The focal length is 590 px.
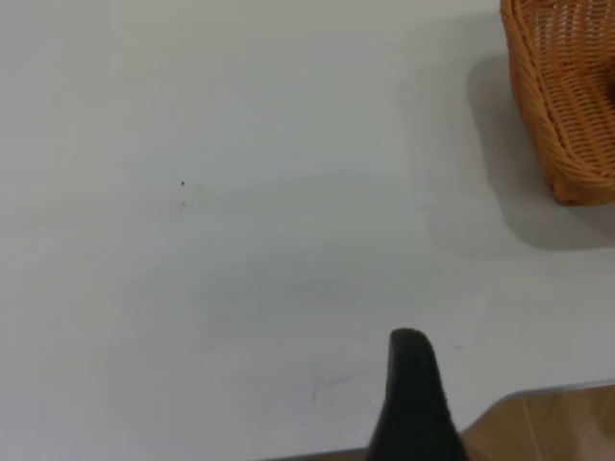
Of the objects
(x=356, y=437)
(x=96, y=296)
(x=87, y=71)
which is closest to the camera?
(x=356, y=437)

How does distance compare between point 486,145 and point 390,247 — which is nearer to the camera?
point 390,247

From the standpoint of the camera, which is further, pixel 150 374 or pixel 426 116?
pixel 426 116

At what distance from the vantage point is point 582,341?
423 mm

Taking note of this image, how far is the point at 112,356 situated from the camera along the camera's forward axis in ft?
1.404

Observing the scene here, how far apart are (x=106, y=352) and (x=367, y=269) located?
0.202 metres

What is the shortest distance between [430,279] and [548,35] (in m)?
0.234

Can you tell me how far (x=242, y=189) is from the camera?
49.0cm

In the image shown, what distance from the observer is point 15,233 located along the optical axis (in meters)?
0.476

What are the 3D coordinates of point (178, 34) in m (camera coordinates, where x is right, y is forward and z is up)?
(-0.131, 0.570, 0.196)

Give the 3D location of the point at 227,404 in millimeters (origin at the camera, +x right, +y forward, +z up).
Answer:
(-60, 410, -116)

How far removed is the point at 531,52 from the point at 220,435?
35.0cm

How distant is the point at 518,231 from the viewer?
465mm

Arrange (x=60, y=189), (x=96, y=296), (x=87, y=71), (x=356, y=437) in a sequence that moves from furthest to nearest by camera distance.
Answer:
(x=87, y=71), (x=60, y=189), (x=96, y=296), (x=356, y=437)

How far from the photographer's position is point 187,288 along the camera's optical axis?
17.71 inches

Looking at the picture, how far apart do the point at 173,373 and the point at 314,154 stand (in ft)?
0.700

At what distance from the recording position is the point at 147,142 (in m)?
0.513

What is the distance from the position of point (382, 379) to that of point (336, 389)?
0.033 metres

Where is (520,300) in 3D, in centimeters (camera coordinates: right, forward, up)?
(15.2, 43.8, -4.7)

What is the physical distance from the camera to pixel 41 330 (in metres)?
0.439

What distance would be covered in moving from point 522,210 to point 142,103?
13.42 inches

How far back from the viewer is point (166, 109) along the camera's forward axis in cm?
52.9

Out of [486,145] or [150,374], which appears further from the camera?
[486,145]
